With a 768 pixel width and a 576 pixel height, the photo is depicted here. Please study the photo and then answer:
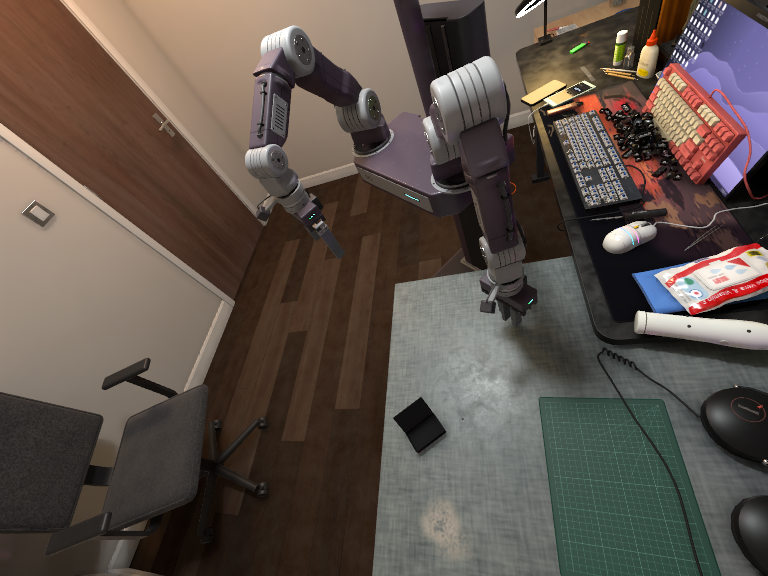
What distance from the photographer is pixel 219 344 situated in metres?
2.284

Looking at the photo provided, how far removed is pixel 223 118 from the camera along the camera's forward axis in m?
2.585

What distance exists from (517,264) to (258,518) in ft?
5.389

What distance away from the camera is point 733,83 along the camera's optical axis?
0.757 metres

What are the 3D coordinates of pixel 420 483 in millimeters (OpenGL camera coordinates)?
(78, -418, -713)

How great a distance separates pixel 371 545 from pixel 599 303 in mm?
1235

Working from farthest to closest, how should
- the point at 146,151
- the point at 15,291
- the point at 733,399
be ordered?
the point at 146,151 > the point at 15,291 > the point at 733,399

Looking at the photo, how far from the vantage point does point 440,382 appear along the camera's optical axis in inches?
32.34

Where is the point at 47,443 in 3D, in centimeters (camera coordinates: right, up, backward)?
(-125.4, -57.9, -124.2)

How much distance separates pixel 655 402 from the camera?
64.2cm

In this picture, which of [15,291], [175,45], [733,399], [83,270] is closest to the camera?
[733,399]

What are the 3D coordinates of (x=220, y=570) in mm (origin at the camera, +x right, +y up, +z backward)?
(-713, -1232, -1453)

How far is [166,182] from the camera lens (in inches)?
83.35

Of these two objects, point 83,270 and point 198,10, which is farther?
point 198,10

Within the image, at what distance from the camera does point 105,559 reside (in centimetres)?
154.4

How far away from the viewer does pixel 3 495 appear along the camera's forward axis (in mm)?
1084

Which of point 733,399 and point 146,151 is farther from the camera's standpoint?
point 146,151

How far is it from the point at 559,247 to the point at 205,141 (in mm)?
2504

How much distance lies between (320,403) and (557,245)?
149.5 cm

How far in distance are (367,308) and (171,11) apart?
7.166 ft

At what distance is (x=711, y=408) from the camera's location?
1.902ft

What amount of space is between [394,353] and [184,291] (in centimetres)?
178.0
